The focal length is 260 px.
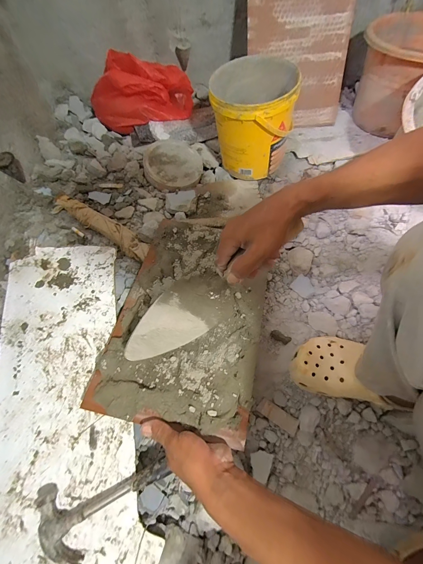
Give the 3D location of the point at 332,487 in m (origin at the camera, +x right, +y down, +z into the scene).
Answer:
(0.210, 0.357, 0.450)

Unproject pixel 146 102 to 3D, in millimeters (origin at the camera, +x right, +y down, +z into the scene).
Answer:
(-181, -503, 725)

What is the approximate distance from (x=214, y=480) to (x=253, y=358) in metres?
0.18

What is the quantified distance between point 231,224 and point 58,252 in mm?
379

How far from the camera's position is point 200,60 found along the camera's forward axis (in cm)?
79.3

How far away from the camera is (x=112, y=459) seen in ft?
1.32

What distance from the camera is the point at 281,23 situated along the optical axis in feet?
2.10

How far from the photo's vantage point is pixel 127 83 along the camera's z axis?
68.2 centimetres

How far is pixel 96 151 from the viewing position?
75.0 centimetres

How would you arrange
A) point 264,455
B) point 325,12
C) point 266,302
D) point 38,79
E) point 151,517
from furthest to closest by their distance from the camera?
1. point 38,79
2. point 325,12
3. point 266,302
4. point 264,455
5. point 151,517

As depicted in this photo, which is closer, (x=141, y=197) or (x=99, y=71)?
(x=141, y=197)

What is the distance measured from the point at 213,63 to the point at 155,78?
0.827 ft

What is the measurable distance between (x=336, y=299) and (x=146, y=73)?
72.3 centimetres

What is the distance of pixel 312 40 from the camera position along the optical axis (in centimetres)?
66.8

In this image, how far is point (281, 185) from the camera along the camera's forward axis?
0.71 metres

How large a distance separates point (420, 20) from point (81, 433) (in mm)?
1269

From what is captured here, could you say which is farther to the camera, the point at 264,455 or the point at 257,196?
the point at 257,196

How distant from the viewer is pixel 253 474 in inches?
17.43

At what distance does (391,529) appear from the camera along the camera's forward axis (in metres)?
0.42

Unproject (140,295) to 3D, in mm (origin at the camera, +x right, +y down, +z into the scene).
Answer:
(-133, 25, 488)

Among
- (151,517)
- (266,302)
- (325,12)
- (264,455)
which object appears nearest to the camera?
(151,517)

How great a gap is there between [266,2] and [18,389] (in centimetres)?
96.4

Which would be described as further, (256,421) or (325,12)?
(325,12)
